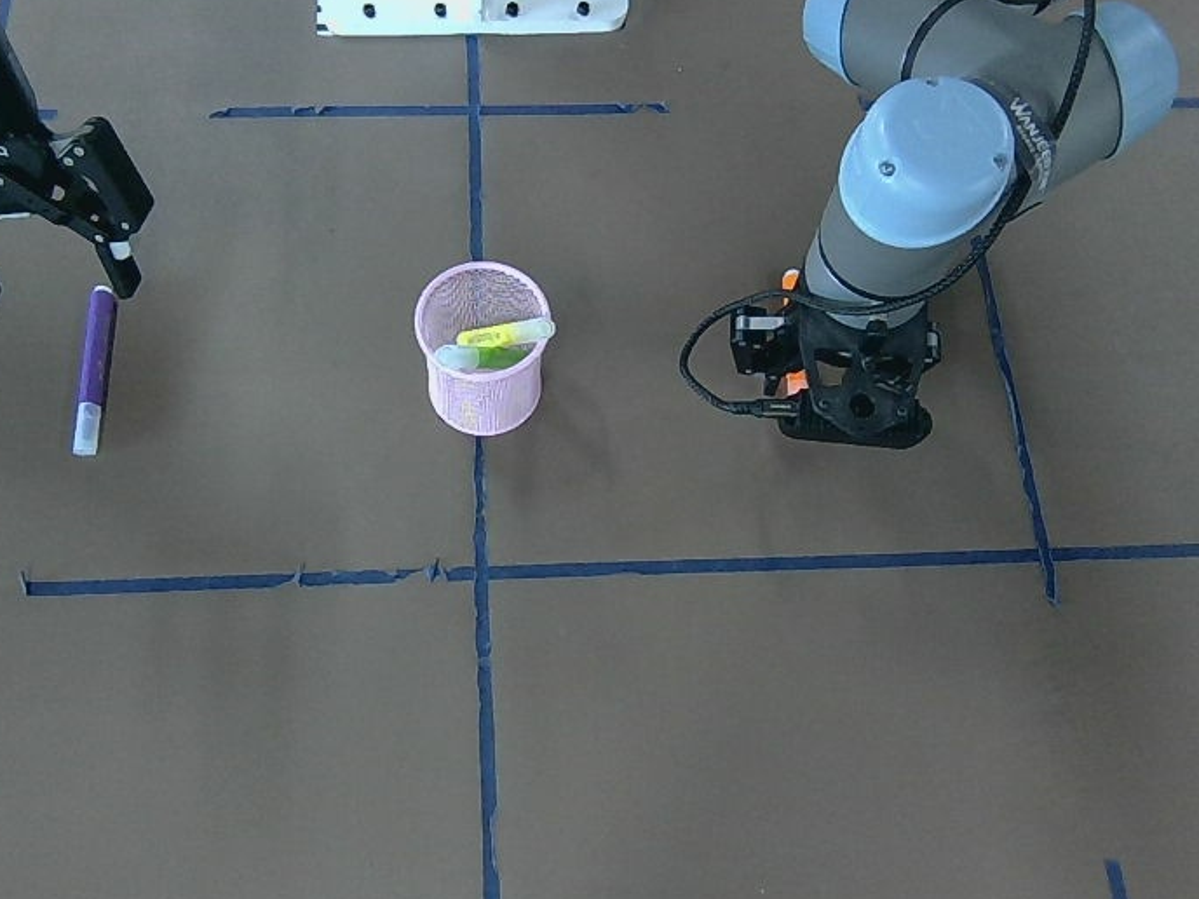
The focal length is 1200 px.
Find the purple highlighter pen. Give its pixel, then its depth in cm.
(98, 347), 88.1 cm
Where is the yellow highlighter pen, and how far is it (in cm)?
(497, 337), 83.6 cm
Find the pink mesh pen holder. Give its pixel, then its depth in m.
(460, 298), 0.857 m
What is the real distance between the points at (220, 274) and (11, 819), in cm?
40.9
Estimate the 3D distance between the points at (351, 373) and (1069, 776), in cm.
56.9
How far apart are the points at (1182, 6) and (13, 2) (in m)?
1.016
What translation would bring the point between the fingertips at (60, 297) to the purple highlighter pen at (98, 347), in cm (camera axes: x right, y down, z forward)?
-4.2, 1.9, 16.6
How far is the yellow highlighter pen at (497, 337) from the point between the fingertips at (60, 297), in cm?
28.1
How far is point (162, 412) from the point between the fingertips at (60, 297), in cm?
17.5
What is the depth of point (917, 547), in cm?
85.2
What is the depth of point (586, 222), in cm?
95.9
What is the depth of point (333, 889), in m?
0.748
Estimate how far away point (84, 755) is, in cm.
77.7
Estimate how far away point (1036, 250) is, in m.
0.965
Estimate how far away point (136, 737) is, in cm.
78.1
